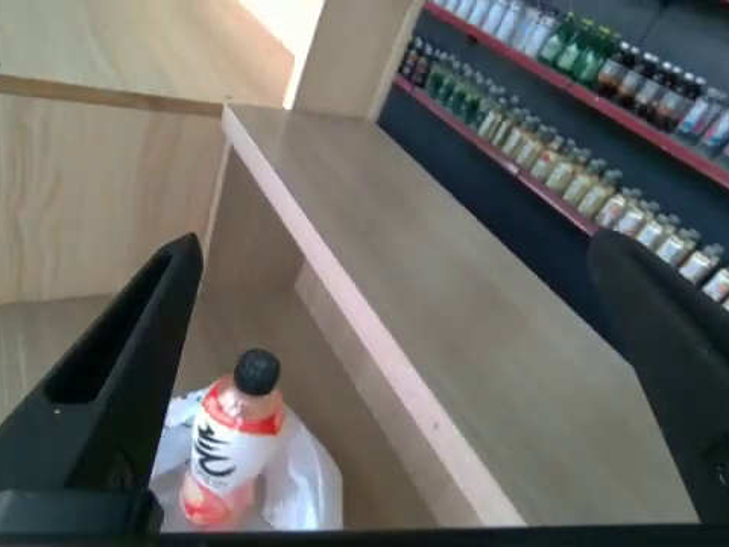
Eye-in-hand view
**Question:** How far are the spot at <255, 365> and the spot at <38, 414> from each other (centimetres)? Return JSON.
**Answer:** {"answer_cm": 30.9}

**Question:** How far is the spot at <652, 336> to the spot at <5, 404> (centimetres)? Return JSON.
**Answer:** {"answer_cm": 52.8}

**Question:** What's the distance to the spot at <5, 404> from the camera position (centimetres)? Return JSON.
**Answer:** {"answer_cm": 44.4}

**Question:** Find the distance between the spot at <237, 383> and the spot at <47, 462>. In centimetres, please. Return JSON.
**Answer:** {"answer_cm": 32.1}

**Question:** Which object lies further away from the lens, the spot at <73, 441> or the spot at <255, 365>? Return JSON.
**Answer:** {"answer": "spot at <255, 365>"}

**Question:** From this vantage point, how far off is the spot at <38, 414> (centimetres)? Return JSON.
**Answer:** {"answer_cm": 7.1}

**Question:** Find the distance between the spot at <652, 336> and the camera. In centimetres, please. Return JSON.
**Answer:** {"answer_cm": 9.9}

